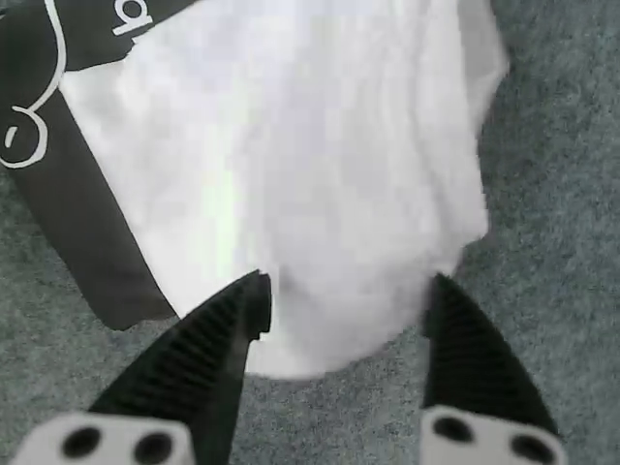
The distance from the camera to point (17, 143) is nineteen centimetres.
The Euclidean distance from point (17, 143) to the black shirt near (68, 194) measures three centimetres.
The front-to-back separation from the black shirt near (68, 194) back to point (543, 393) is five centimetres.
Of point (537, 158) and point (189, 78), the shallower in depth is point (189, 78).
